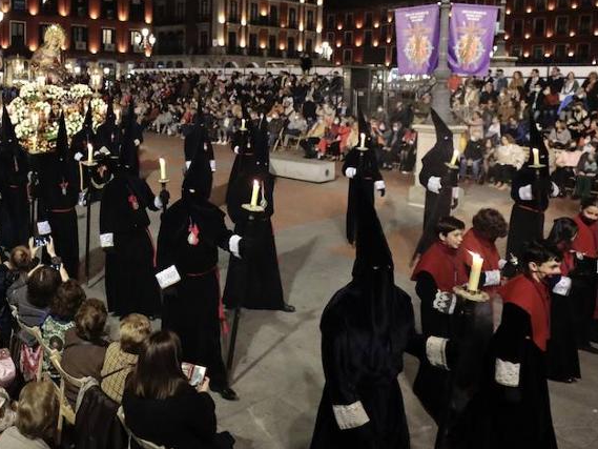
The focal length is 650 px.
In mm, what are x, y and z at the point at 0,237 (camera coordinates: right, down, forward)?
(-4484, 217, 9200)

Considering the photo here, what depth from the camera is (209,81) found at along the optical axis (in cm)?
3157

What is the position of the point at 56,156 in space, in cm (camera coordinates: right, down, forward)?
(-316, -88, 802)

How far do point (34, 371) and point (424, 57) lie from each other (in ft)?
29.8

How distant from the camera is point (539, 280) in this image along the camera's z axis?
5319 millimetres

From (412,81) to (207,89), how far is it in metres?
9.22

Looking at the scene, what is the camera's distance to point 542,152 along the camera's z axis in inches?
313

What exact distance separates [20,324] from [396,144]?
14616mm

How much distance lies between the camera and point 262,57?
198ft

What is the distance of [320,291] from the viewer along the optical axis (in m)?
8.43

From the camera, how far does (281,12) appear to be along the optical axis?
202 feet

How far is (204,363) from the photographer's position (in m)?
5.65

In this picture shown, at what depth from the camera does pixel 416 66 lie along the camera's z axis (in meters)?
11.7

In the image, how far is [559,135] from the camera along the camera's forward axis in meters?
16.7

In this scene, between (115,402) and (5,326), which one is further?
(5,326)

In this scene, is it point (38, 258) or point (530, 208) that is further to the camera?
point (530, 208)

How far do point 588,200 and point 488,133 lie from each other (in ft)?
11.7

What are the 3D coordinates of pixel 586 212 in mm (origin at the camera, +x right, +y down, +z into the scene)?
(2699, -147, 6933)

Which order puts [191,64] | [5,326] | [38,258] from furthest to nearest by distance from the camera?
[191,64] → [38,258] → [5,326]

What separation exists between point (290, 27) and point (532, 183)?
5801 centimetres

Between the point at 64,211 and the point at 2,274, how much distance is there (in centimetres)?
286

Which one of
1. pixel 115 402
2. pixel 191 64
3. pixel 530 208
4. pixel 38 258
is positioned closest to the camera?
pixel 115 402

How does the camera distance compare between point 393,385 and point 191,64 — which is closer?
point 393,385
